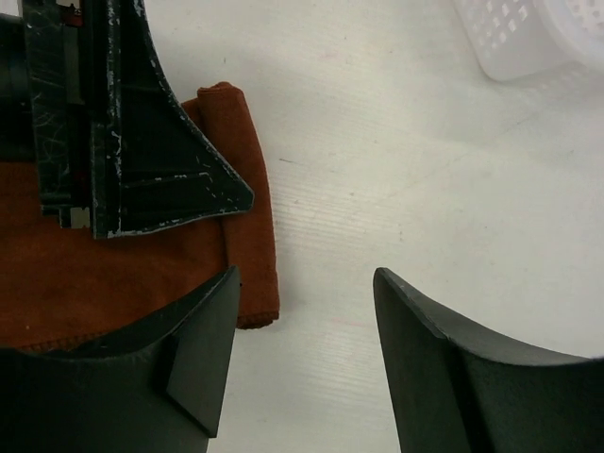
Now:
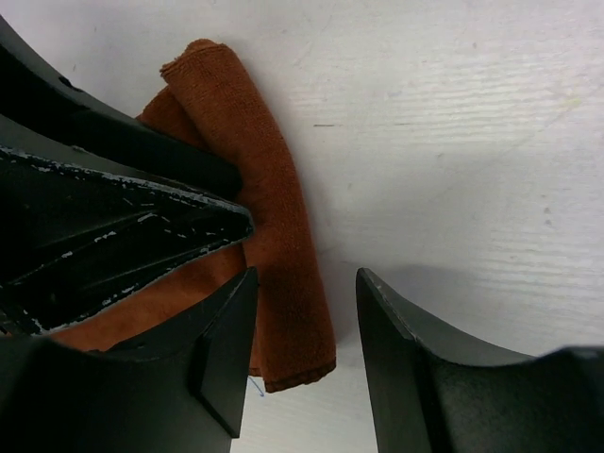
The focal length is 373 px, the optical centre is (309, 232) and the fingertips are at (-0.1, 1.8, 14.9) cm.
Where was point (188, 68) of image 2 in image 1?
[226, 96]
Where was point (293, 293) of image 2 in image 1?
[261, 263]
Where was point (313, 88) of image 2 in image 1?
[282, 135]
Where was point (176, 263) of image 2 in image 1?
[205, 214]
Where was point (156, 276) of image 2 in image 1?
[192, 218]
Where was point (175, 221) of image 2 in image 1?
[215, 183]
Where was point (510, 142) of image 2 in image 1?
[387, 193]
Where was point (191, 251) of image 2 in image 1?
[214, 208]
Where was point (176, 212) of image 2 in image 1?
[218, 177]
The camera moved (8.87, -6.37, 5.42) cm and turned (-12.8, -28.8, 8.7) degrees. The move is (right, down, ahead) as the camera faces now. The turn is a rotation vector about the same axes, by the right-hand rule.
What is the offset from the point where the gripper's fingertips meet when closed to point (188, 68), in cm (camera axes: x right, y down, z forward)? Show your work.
In image 1: (226, 96)
Lens distortion: small
Corrected for the turn = (226, 96) rotated by (12.8, 28.8, -8.7) degrees = (390, -9)
Shift in x = 390 − 188 = 202 px
Pixels from centre = 390 − 309 = 81 px
Depth = (focal length × move right − pixels from centre × move ahead) ÷ shift = (373 × 8.87 − 81 × 5.42) ÷ 202 = (3308.51 − 439.02) ÷ 202 = 2869.49 ÷ 202 = 14.2 cm
Right of the camera = (x − centre x) × depth ÷ focal length = (188 − 309) × 14.2 ÷ 373 = -4.6 cm
Down from the camera = (y − centre y) × depth ÷ focal length = (68 − 232) × 14.2 ÷ 373 = -6.2 cm
Offset = (right, down, depth) − fingertips = (-4.6, -6.2, 14.2) − (-0.1, 1.8, 14.9) = (-4.5, -8.0, -0.7) cm
Between the fingers? no
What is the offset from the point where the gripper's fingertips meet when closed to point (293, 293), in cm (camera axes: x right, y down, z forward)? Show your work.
In image 1: (261, 263)
Lens distortion: small
Corrected for the turn = (261, 263) rotated by (12.8, 28.8, -8.7) degrees = (455, 169)
Shift in x = 455 − 293 = 162 px
Pixels from centre = 455 − 309 = 146 px
Depth = (focal length × move right − pixels from centre × move ahead) ÷ shift = (373 × 8.87 − 146 × 5.42) ÷ 162 = (3308.51 − 791.32) ÷ 162 = 2517.19 ÷ 162 = 15.5 cm
Right of the camera = (x − centre x) × depth ÷ focal length = (293 − 309) × 15.5 ÷ 373 = -0.7 cm
Down from the camera = (y − centre y) × depth ÷ focal length = (293 − 232) × 15.5 ÷ 373 = 2.5 cm
Offset = (right, down, depth) − fingertips = (-0.7, 2.5, 15.5) − (-0.1, 1.8, 14.9) = (-0.6, 0.7, 0.6) cm
Between the fingers? maybe
